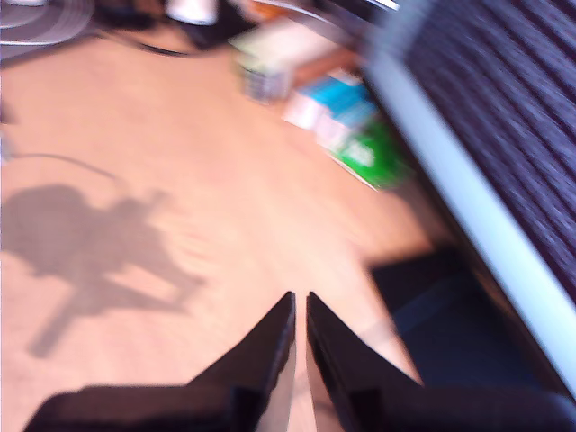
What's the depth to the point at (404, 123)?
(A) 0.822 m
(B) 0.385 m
(B)
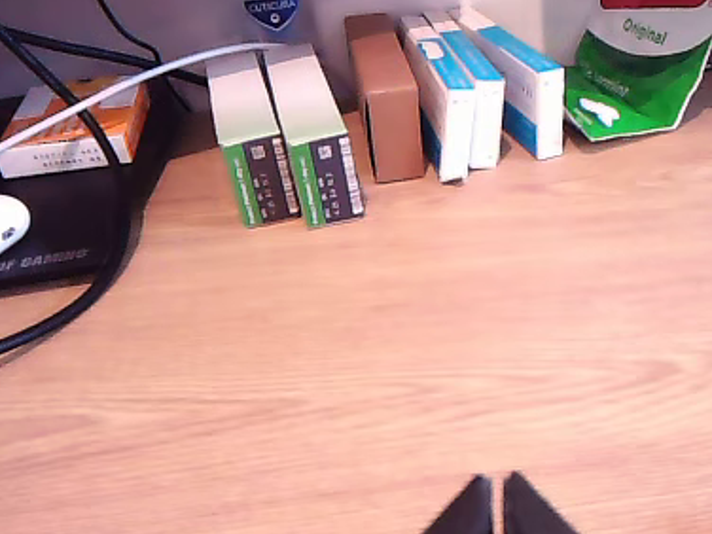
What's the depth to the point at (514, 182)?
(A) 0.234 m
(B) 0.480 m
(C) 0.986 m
(B)
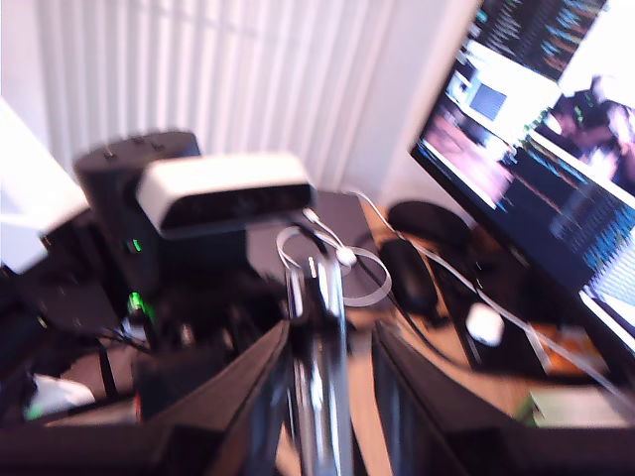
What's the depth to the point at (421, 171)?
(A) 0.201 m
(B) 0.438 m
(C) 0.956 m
(C)
